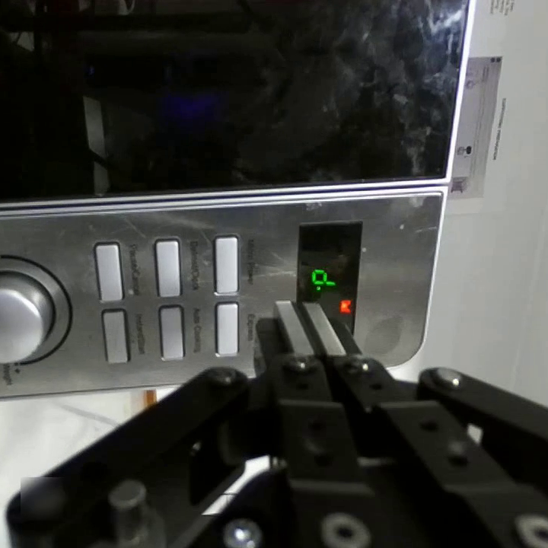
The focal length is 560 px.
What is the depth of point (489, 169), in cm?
70.5
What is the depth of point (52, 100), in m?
0.187
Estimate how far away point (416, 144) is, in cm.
20.0
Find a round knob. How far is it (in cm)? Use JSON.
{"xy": [7, 314], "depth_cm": 20.0}
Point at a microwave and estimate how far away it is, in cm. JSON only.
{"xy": [71, 176], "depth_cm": 19.5}
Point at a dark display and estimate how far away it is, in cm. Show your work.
Pixel: (328, 272)
Opposite edges: (297, 273), (357, 277)
Size in the image = sqrt((357 - 297)^2 + (277 - 273)^2) = 60 px
Actual size ≈ 2.4 cm
Distance from the camera = focal length * actual size / size in the image = 560 * 2.4 / 60 = 22.4 cm
